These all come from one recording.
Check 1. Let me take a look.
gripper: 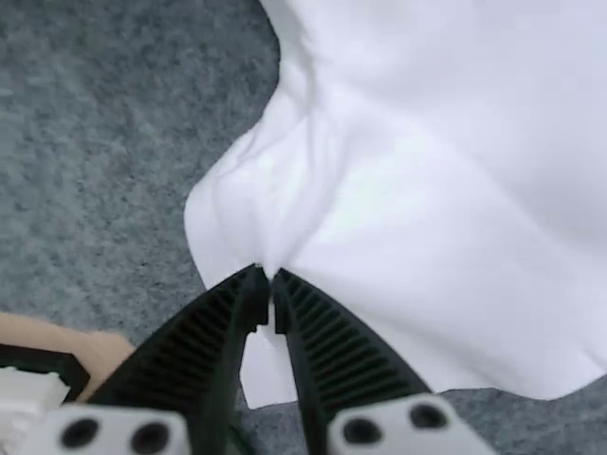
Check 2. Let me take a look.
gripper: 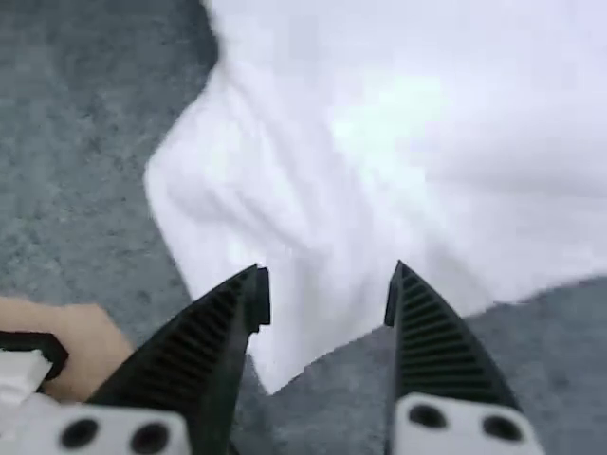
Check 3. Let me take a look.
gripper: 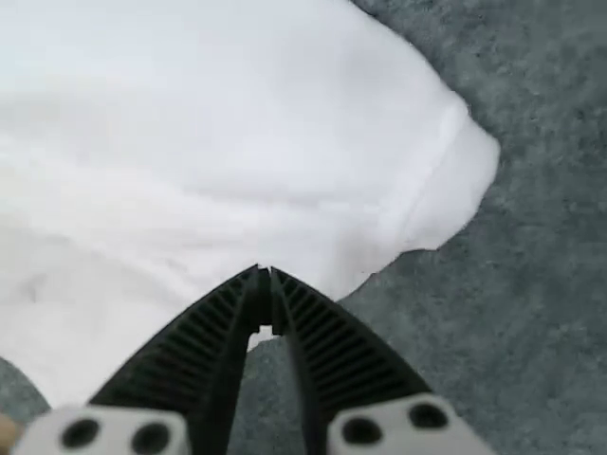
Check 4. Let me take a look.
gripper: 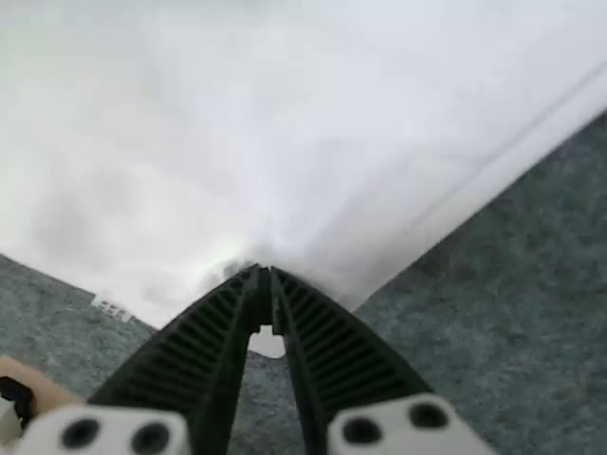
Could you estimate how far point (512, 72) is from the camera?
10.6 centimeters
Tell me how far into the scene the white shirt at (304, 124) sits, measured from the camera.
11.8 centimeters
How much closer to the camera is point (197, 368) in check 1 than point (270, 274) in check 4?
4.4 centimeters
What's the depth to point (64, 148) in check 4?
13.7 centimeters
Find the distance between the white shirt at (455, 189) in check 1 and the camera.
12.1 centimeters
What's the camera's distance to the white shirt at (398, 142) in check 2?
15.2 centimeters
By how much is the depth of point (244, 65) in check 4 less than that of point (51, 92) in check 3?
3.5 centimeters
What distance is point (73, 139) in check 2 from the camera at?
14.6 centimeters
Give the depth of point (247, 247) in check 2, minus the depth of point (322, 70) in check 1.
5.9 centimeters
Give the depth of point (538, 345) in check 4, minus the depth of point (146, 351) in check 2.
6.0 centimeters
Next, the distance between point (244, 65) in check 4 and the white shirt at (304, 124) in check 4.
2.2 centimeters
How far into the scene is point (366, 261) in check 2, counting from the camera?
17.0 centimeters
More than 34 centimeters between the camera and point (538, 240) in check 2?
No
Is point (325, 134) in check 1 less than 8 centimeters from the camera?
No
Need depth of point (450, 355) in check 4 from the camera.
16.1 centimeters
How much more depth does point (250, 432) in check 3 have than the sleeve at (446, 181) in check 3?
7.0 centimeters
